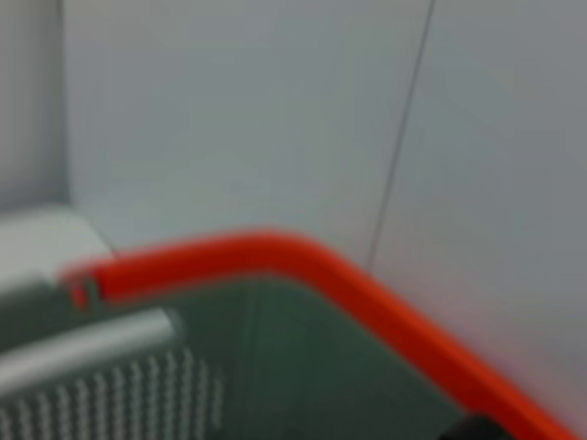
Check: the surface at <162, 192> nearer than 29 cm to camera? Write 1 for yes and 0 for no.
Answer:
0
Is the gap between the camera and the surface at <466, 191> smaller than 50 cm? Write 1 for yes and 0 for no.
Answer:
1
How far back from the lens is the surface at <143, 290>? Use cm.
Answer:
41.2 cm
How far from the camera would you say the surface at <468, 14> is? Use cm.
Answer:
35.1 cm
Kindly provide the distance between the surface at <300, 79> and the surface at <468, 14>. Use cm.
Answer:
12.9 cm
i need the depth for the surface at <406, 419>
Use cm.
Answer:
39.7 cm
